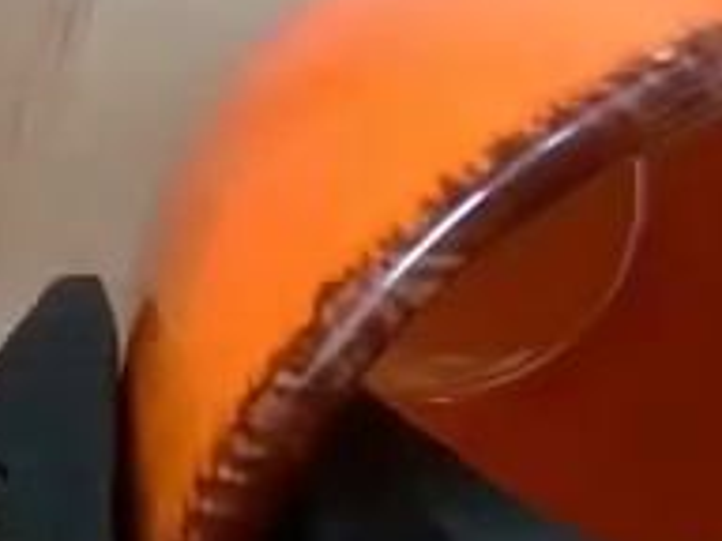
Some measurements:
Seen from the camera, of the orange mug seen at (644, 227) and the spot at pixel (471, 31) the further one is the orange mug seen at (644, 227).
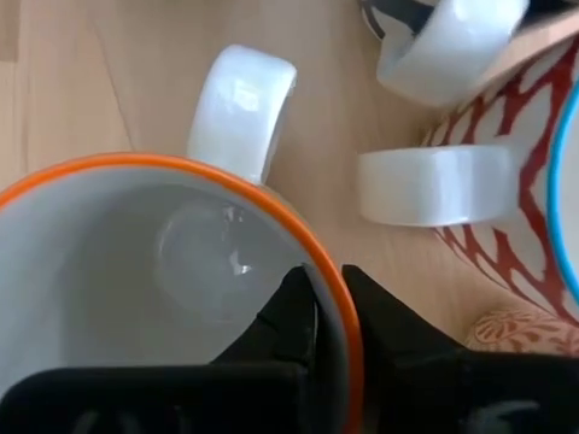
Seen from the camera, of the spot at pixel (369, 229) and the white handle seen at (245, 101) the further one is the spot at pixel (369, 229).
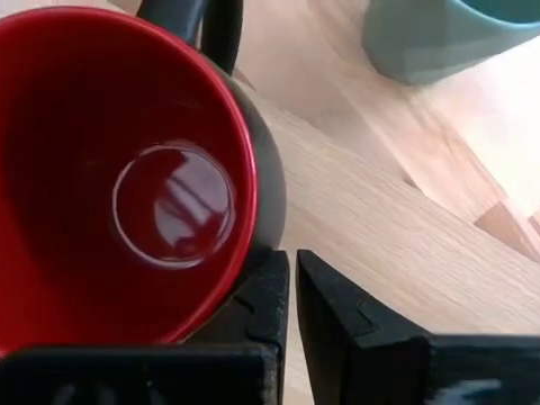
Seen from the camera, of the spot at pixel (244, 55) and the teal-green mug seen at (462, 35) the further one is the spot at pixel (244, 55).
